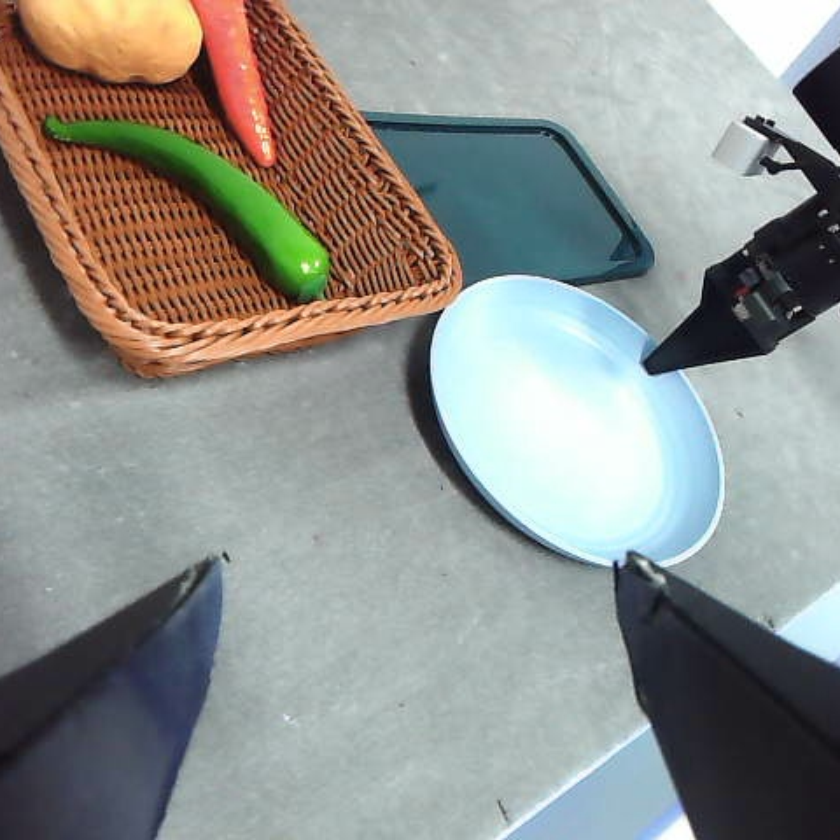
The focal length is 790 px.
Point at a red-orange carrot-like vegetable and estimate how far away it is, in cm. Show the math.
Position in the image: (238, 79)
Endpoints: (217, 87), (259, 75)
Apparent span = √((259 - 217)² + (87 - 75)²) = 44 px
Physical span ≈ 2.5 cm
Depth = focal length · physical span / apparent span = 790 · 2.5 / 44 = 44.9 cm
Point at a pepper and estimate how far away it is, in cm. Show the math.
Position in the image: (209, 186)
Endpoints: (95, 119), (328, 275)
Apparent span = √((328 - 95)² + (275 - 119)²) = 280 px
Physical span ≈ 14.1 cm
Depth = focal length · physical span / apparent span = 790 · 14.1 / 280 = 39.8 cm
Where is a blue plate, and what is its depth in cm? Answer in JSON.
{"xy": [576, 422], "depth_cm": 48.5}
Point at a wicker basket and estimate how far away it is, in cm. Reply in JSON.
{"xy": [359, 307], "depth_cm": 36.8}
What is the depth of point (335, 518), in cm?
37.4
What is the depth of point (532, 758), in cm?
35.3
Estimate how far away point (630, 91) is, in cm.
78.3
